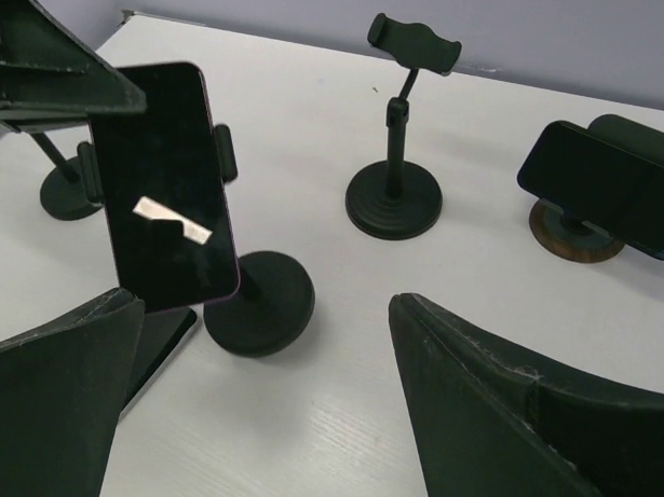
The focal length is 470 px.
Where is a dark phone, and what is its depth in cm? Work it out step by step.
Pixel: (654, 205)
Opposite edges: (602, 229), (639, 155)
Size in pixels = √((639 - 602)² + (229 - 155)²) = 83 px
True size ≈ 7.1 cm
Distance from the camera = focal length · true size / size in pixels = 470 · 7.1 / 83 = 40.2 cm
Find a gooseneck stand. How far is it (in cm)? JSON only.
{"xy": [67, 205], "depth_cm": 62.9}
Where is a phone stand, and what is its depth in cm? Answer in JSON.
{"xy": [394, 199], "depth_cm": 54.5}
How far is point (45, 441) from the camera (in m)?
0.085
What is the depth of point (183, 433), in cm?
45.0
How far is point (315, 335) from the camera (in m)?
0.485
